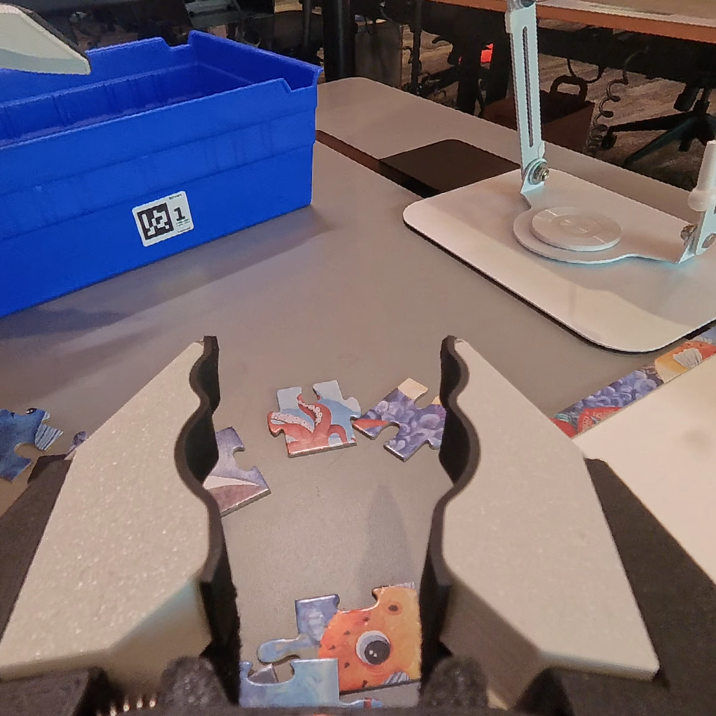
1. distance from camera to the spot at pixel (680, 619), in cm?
Approx. 6.6 cm.
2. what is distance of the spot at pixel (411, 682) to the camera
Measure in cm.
Approx. 17.4 cm.
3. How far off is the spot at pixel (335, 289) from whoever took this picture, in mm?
Approx. 359 mm.
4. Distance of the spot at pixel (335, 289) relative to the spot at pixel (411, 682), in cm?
Approx. 24.5 cm.
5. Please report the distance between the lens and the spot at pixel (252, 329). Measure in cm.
Approx. 32.6 cm.
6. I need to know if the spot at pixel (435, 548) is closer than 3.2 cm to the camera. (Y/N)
N.
